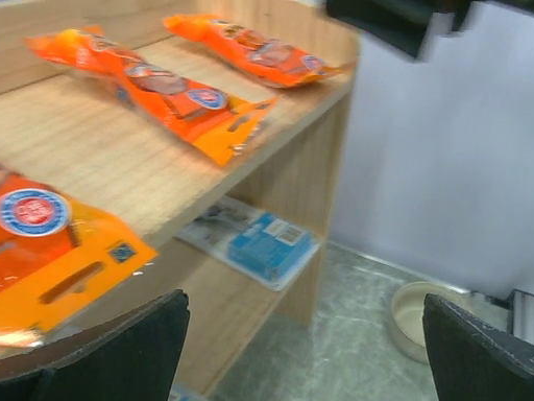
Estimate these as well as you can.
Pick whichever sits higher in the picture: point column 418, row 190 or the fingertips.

Point column 418, row 190

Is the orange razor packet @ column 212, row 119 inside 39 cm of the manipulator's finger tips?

Yes

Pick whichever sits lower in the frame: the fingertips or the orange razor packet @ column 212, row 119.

The fingertips

